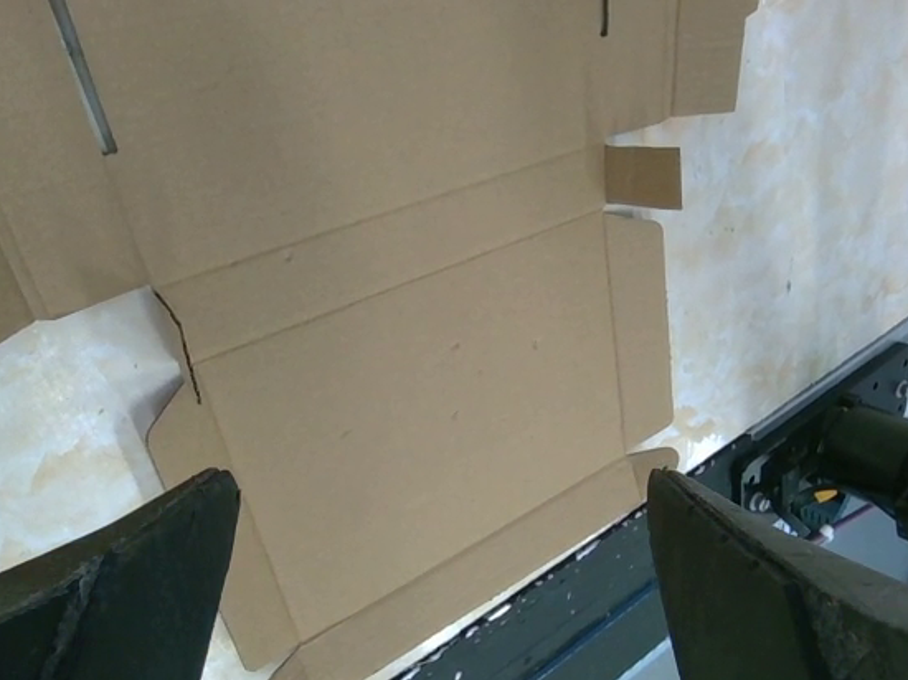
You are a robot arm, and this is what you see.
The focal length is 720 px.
What is the Euclidean distance from the gripper fingertips to the plain brown corrugated-cardboard paper box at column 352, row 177?
14.3cm

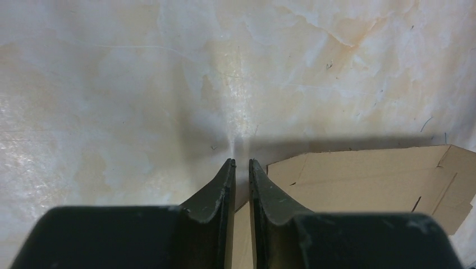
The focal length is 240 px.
What is the Euclidean distance from the gripper fingertips to the plain brown corrugated-cardboard paper box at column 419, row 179?
22.5cm

